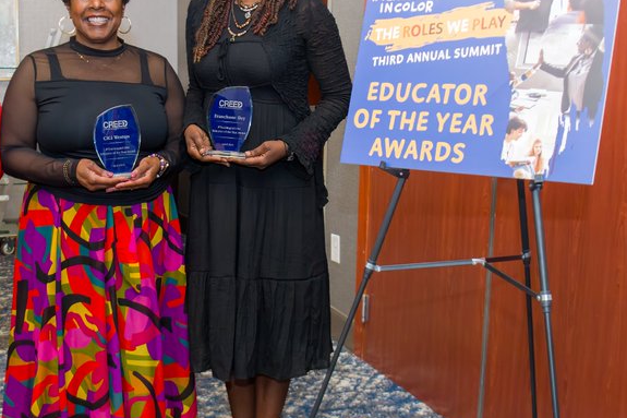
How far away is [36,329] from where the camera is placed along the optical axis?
2.06m

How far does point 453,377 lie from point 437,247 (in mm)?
438

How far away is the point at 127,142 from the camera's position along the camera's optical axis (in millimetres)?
1965

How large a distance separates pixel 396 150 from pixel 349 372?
157 cm

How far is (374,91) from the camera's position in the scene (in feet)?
6.88

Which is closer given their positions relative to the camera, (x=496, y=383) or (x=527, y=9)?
(x=527, y=9)

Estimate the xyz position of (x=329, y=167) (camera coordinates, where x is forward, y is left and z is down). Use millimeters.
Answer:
(3759, -68, -183)

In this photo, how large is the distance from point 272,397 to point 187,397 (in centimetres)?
23

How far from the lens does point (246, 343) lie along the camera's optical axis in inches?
86.0

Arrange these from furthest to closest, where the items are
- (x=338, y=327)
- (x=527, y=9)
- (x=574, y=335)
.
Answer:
(x=338, y=327)
(x=574, y=335)
(x=527, y=9)

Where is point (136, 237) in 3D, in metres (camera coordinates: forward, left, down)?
(2.08, 0.44, 0.07)

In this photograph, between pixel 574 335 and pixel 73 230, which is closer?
pixel 73 230

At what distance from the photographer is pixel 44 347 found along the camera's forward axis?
2.05 meters

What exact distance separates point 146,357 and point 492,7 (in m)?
1.17

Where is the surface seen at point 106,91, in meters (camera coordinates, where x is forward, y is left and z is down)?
(2.05, 0.51, -0.29)

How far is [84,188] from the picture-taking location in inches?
79.1

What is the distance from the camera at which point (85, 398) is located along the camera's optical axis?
2.08 meters

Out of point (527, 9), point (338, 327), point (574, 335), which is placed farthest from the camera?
point (338, 327)

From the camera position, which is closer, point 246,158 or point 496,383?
point 246,158

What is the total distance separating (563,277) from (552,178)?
65cm

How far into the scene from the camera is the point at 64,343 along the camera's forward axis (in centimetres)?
206

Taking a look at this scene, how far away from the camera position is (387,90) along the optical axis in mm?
2077

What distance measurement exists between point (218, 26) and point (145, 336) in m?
0.81
